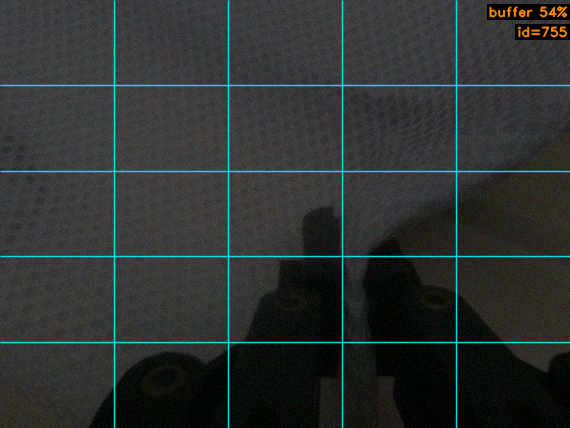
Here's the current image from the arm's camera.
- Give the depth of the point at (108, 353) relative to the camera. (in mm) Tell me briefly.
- Roughly 97 millimeters from the viewpoint.
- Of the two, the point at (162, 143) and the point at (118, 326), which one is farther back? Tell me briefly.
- The point at (162, 143) is further.
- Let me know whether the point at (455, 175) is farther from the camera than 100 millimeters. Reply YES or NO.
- NO
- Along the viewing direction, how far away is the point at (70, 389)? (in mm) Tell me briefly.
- Around 94 millimeters.
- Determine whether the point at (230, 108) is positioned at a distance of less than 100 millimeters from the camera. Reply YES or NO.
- NO
